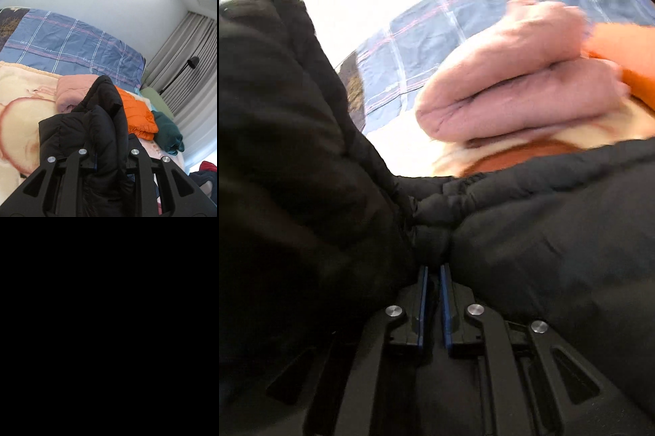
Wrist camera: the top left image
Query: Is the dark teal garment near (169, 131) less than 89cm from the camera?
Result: Yes
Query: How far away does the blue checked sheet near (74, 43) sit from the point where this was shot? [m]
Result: 0.757
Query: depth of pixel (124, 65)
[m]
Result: 1.082
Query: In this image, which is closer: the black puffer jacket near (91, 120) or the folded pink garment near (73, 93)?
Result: black puffer jacket
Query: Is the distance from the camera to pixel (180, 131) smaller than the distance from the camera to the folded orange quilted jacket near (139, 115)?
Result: No
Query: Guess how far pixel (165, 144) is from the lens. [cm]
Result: 45.0
